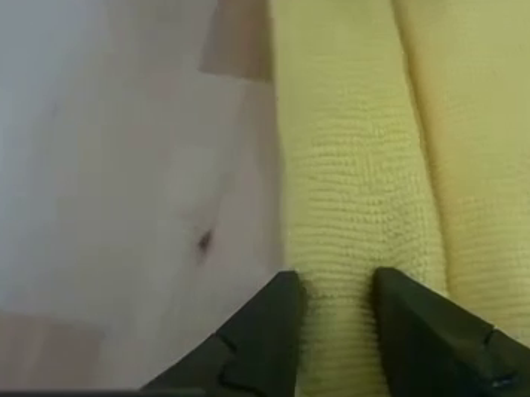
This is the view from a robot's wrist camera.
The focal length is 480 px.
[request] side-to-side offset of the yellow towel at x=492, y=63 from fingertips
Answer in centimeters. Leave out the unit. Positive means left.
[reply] -4.3
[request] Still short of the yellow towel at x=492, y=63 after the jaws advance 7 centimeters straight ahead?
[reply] No.
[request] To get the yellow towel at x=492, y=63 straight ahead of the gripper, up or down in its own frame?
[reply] up
